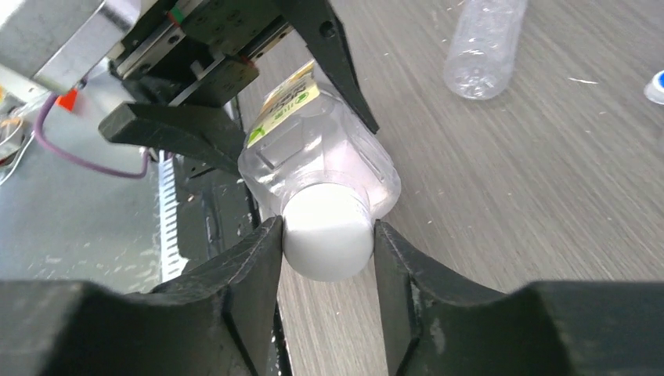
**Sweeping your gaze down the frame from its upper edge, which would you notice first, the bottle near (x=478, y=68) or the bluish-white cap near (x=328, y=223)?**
the bottle

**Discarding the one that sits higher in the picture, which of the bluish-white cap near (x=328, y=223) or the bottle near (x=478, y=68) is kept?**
the bluish-white cap

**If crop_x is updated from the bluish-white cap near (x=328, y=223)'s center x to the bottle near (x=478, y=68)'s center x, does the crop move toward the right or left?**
right

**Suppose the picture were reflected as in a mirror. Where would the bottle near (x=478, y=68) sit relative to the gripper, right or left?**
left

